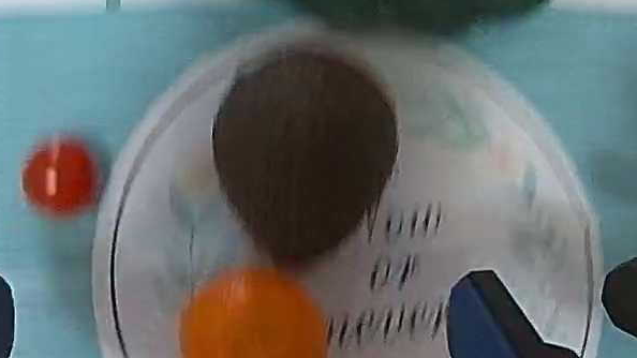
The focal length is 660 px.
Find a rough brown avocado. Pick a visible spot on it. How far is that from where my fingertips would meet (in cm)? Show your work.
Where the fingertips would meet: pixel (221, 278), depth ≈ 13.1 cm
Rough brown avocado: pixel (307, 132), depth ≈ 19.5 cm
Forward = object depth - fingertip depth = 19.5 - 13.1 = 6.4 cm
Right of the fingertips ≈ 2.5 cm
Down from the fingertips ≈ -2.7 cm
Total distance = sqrt(forward^2 + right^2 + down^2) = sqrt(6.4^2 + 2.5^2 + (-2.7)^2) = 7.4 cm
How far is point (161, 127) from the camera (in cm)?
24.9
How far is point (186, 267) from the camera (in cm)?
22.6
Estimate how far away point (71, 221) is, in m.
0.229
